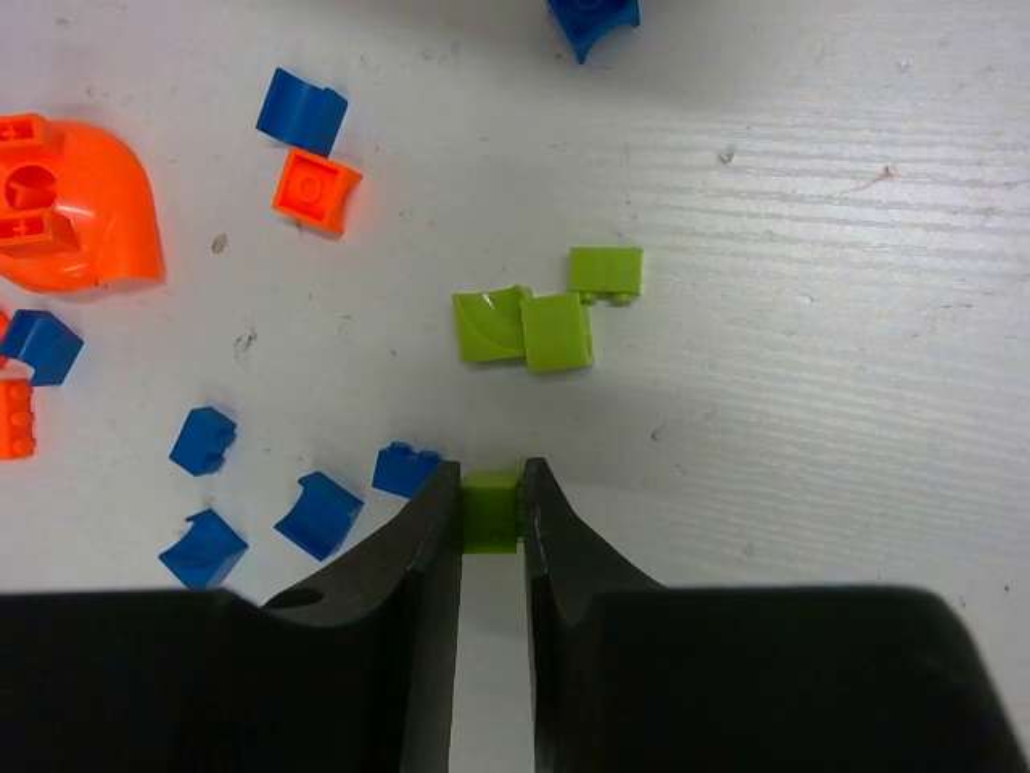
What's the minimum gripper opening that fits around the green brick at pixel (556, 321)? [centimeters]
1.4
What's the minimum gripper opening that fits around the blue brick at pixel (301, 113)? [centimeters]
1.8
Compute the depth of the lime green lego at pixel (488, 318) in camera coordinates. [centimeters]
14.2
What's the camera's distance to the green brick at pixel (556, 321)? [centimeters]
13.6
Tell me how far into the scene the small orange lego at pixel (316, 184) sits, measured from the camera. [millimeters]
154
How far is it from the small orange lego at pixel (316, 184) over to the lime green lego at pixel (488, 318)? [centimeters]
5.5
